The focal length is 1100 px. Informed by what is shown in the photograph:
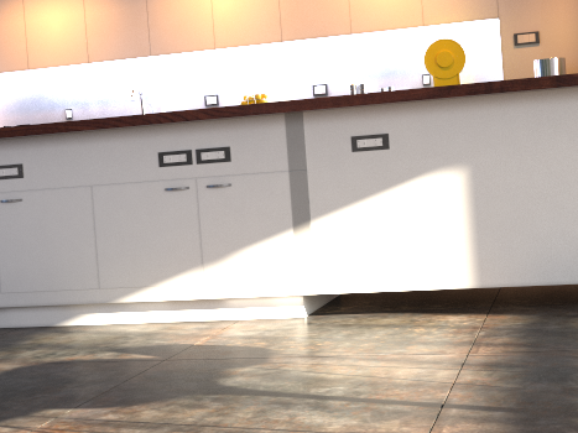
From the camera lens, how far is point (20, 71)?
8.04m

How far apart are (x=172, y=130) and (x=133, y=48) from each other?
3.02 m

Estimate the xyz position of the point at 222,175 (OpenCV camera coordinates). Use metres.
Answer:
(-0.30, -0.19, 4.91)

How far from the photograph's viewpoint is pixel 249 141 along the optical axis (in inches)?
192

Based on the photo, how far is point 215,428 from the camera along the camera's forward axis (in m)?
2.91

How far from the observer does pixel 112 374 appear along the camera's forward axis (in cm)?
383

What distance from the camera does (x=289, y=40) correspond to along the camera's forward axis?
296 inches

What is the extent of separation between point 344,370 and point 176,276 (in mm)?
1565

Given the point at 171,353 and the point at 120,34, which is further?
the point at 120,34

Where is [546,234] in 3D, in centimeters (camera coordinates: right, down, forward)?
(106, 7, 458)

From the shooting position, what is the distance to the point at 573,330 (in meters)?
4.07

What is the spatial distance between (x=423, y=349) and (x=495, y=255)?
892 mm

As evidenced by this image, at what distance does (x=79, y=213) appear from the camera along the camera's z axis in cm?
509

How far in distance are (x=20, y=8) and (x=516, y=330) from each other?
16.9ft

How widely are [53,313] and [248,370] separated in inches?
70.7

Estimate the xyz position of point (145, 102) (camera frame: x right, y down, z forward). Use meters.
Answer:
(-1.06, -0.85, 8.05)

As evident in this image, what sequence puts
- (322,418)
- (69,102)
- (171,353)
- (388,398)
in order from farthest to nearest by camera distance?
(69,102) → (171,353) → (388,398) → (322,418)

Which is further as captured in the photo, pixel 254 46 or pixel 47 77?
pixel 47 77

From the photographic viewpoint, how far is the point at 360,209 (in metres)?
4.76

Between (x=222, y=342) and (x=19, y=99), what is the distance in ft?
14.9

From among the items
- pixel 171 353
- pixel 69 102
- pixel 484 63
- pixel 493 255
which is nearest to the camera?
pixel 171 353

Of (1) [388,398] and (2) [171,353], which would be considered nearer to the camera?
(1) [388,398]

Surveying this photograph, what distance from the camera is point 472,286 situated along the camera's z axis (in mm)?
4670
